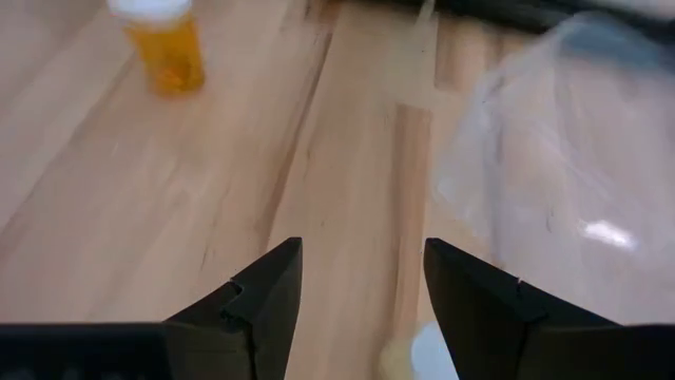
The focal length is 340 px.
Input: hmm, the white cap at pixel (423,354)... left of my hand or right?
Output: Right
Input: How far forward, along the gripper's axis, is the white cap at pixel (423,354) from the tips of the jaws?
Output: Approx. 4.7 centimetres
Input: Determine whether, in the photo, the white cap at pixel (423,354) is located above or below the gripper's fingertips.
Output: Below
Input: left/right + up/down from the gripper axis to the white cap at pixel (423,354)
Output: 3.7 centimetres right, 9.3 centimetres down
